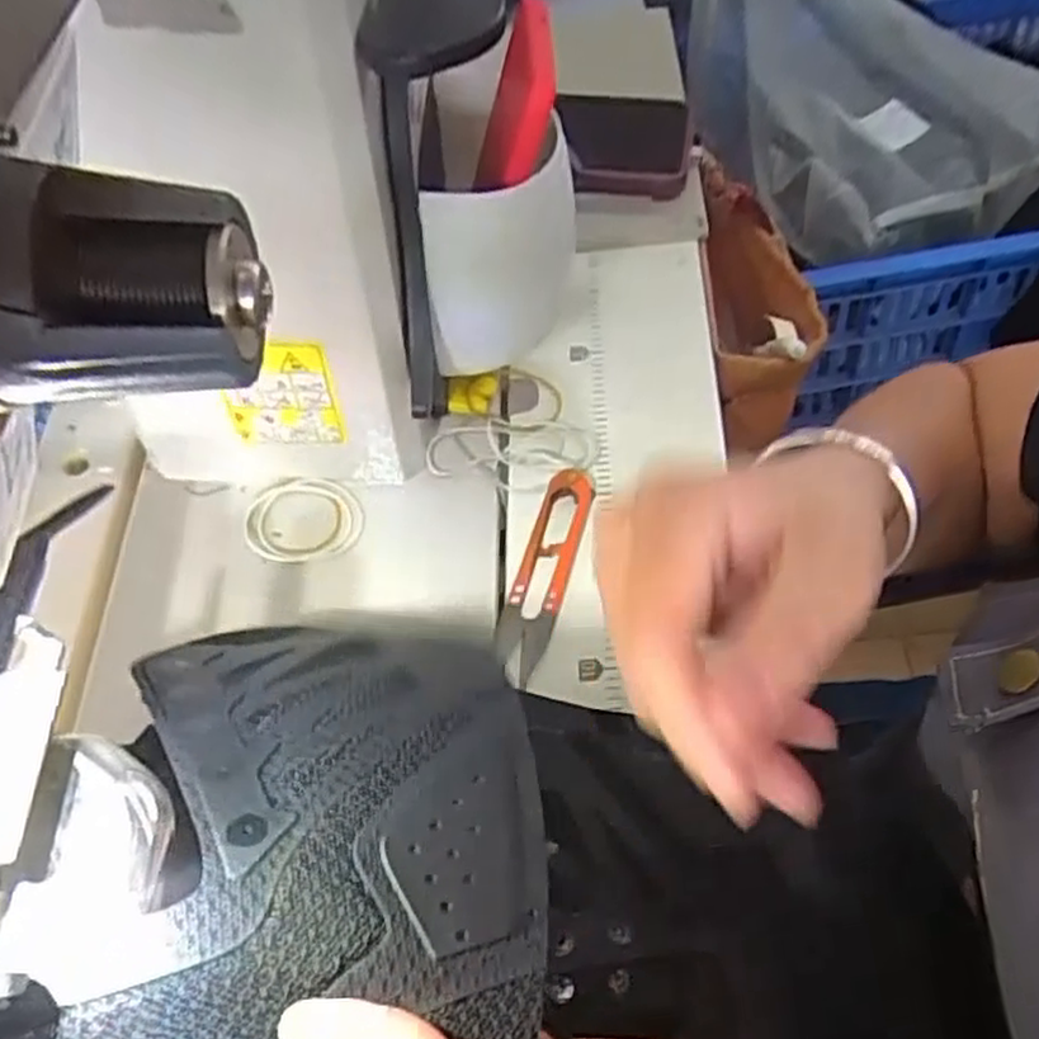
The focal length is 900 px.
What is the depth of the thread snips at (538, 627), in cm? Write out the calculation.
Edges: (583, 470), (507, 673)
True span ≈ 10.3 cm
Apparent span = √((583 - 507)² + (673 - 470)²) = 217 px
Distance = focal length × true span / apparent span = 900 × 10.3 / 217 = 42.7 cm
